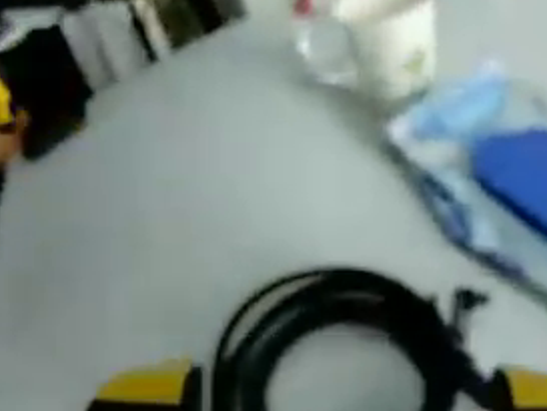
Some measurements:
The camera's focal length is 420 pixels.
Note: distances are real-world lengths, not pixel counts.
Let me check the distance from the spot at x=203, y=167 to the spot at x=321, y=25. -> 14.4 cm.
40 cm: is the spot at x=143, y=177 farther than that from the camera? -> No.
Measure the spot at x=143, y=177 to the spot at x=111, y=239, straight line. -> 6.6 cm.
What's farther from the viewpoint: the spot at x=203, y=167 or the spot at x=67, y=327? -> The spot at x=203, y=167.
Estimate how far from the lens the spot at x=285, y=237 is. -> 24.5 cm.
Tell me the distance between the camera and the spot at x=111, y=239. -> 29.9 cm.
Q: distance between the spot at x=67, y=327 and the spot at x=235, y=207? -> 14.1 cm.
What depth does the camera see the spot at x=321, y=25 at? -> 31.2 cm.
